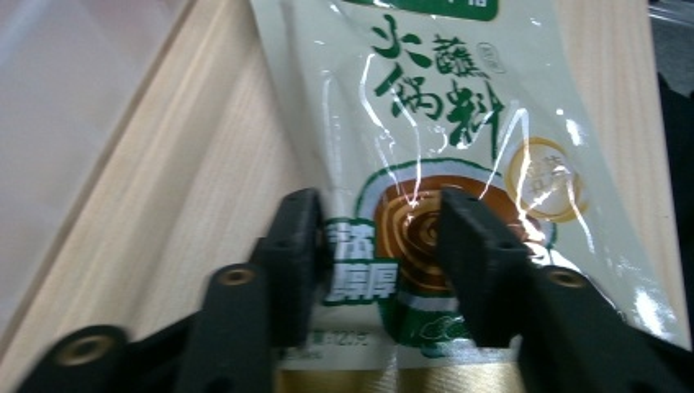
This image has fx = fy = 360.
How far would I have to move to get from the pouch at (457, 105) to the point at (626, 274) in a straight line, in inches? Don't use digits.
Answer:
Three inches.
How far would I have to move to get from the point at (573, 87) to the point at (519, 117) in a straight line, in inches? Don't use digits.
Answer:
Two inches.
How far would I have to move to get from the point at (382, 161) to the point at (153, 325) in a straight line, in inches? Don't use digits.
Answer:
Three inches.
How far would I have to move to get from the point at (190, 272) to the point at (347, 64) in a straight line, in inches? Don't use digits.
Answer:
Three inches.
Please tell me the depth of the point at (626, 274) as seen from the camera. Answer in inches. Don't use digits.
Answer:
Four inches.
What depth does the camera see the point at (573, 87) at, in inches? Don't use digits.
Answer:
Five inches.
